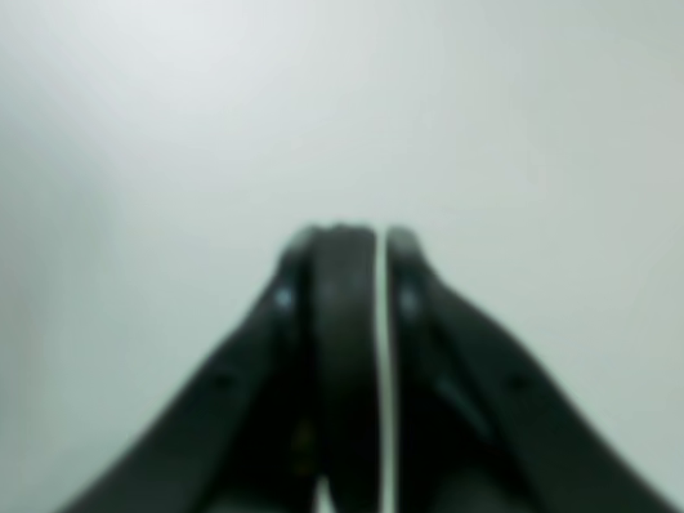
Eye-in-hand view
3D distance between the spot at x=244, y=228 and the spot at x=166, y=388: 0.046m.
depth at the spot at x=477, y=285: 0.188m.
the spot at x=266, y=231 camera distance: 0.188m.
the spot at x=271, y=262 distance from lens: 0.187m.
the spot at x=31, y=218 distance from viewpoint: 0.186m.
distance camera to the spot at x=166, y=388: 0.179m.
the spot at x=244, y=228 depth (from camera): 0.188m.
